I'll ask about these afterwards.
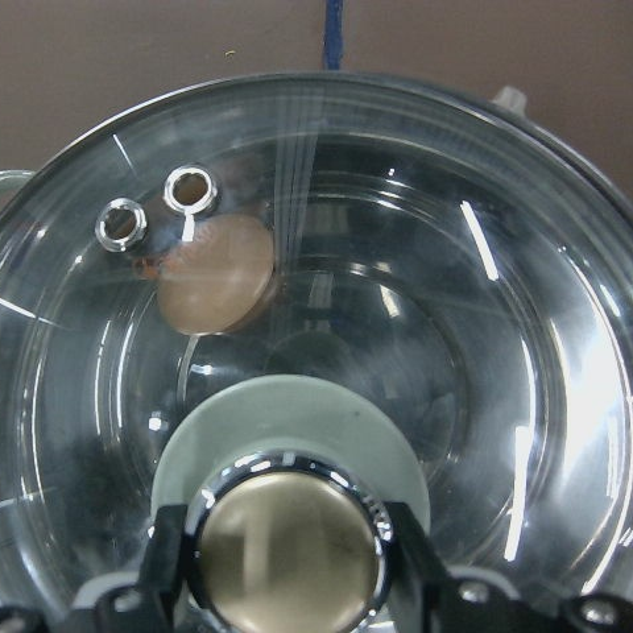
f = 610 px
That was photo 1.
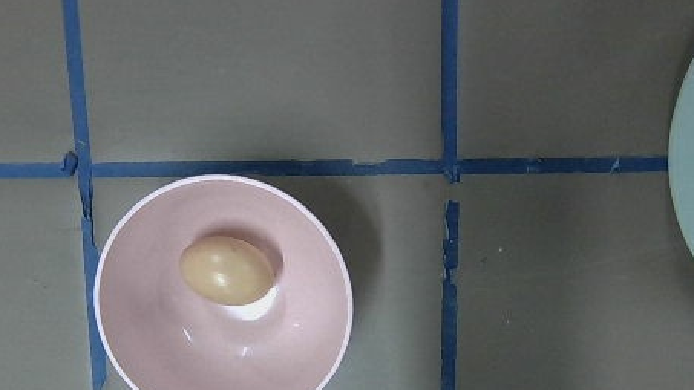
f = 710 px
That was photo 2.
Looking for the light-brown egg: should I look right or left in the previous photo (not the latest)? left
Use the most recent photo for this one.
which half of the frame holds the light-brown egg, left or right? left
